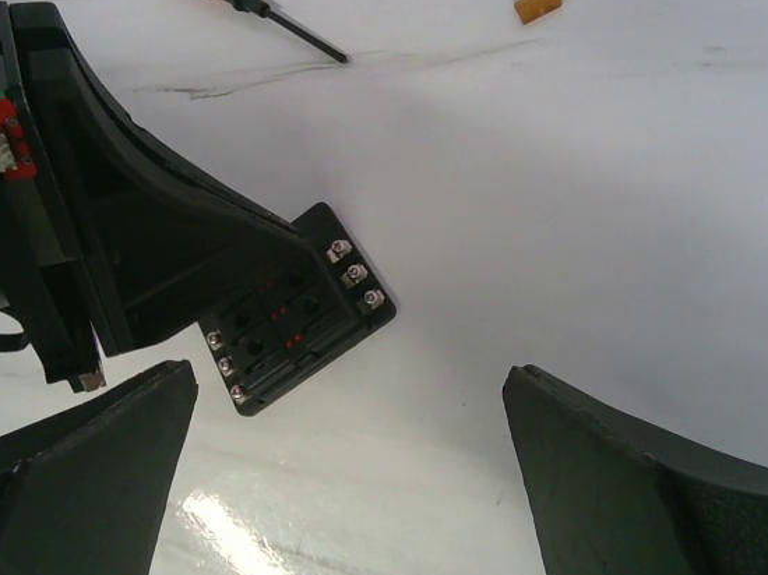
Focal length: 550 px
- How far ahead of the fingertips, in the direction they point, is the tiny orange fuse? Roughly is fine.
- approx. 19 cm
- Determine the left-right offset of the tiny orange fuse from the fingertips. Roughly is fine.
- right: 9 cm
